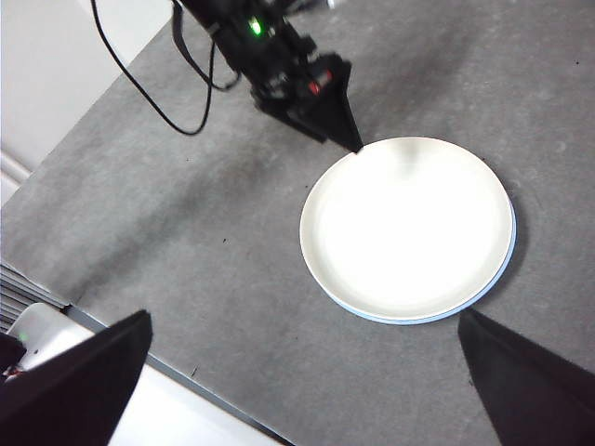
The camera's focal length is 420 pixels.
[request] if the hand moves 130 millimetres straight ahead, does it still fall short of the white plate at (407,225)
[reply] Yep.
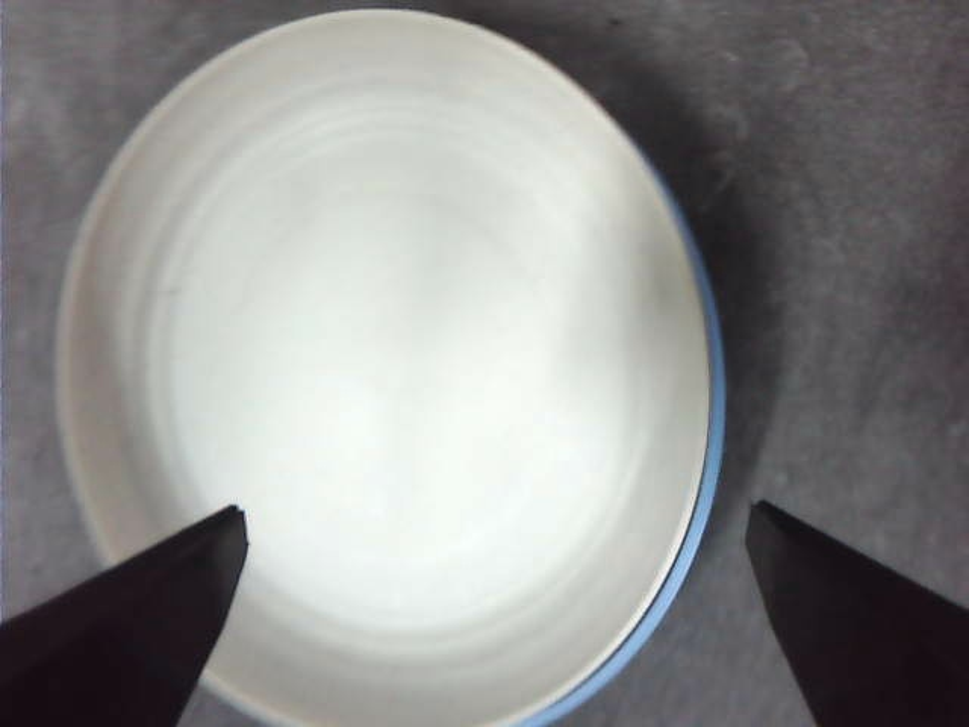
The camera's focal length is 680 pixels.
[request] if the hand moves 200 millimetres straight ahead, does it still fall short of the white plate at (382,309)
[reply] Nope.
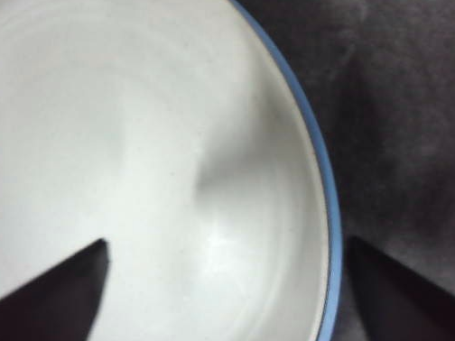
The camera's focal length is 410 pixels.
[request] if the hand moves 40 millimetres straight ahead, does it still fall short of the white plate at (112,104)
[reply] Yep.
